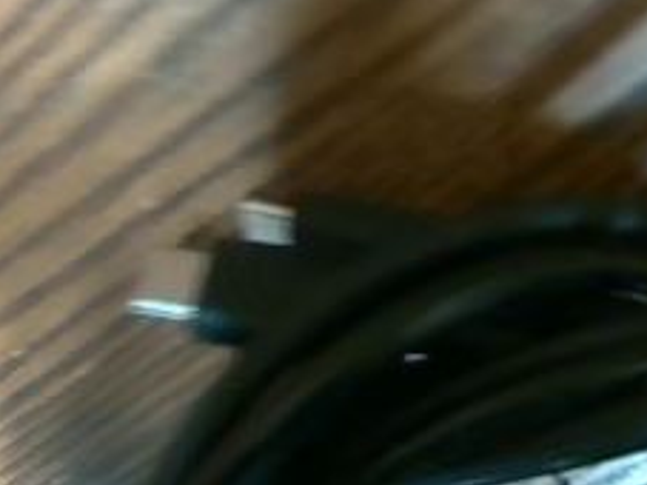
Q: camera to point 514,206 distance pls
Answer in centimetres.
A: 9.8 cm
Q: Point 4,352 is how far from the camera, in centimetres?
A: 12.4 cm
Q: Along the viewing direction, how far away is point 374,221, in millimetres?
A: 103 mm
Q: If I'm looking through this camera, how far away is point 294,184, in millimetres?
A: 108 mm
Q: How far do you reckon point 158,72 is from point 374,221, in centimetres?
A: 3.0 cm
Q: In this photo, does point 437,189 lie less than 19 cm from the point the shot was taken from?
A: Yes
